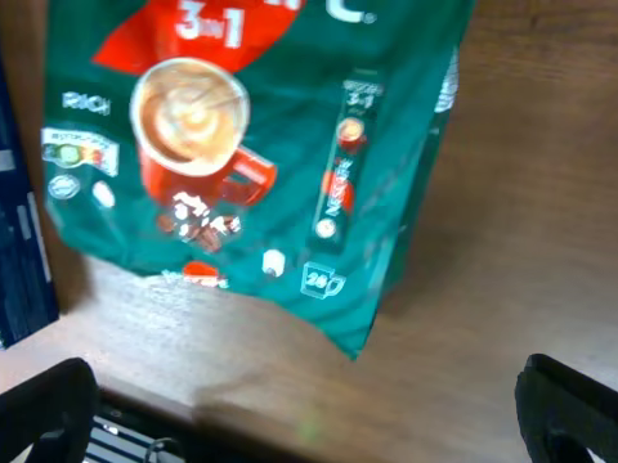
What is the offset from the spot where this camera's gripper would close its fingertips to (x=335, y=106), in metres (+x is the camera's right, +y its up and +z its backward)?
(0.010, 0.084, -0.070)

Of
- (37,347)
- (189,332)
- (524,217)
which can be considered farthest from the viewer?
(37,347)

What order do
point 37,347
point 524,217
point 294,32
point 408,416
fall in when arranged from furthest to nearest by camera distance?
point 37,347 → point 408,416 → point 524,217 → point 294,32

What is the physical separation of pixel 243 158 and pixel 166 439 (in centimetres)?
26.3

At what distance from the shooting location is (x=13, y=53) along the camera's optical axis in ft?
0.94

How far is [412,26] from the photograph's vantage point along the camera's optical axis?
155 mm

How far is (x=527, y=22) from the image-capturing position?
0.626 ft

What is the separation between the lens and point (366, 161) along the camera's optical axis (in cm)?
16.6

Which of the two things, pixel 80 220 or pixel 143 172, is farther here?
pixel 80 220

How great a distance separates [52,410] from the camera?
0.254 ft

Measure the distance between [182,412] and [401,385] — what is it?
186 mm

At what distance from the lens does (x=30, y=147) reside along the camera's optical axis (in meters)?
0.31

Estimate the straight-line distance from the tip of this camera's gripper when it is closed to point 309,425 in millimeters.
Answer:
236

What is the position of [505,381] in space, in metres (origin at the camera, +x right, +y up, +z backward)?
(0.118, -0.090, -0.247)

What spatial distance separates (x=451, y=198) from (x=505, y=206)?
0.03m

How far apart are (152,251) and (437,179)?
0.517 feet

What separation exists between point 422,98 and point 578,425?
0.12 metres

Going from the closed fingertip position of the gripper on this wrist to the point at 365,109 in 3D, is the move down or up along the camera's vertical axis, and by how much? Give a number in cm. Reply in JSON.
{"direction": "up", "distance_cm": 8.1}

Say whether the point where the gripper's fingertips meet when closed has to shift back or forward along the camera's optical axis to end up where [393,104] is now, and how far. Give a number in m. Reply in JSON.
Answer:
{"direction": "forward", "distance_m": 0.063}

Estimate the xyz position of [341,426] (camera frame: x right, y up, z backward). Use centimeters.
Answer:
(2.3, -13.9, -29.6)

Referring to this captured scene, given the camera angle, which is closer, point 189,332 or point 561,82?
point 561,82

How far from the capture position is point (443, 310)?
0.25m

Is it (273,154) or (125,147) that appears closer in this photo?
(273,154)

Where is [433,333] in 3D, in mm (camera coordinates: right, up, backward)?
(76, -62, -252)

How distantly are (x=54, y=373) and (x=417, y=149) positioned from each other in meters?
0.14

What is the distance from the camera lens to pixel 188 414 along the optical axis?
342 millimetres

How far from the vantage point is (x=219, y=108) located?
0.18 meters
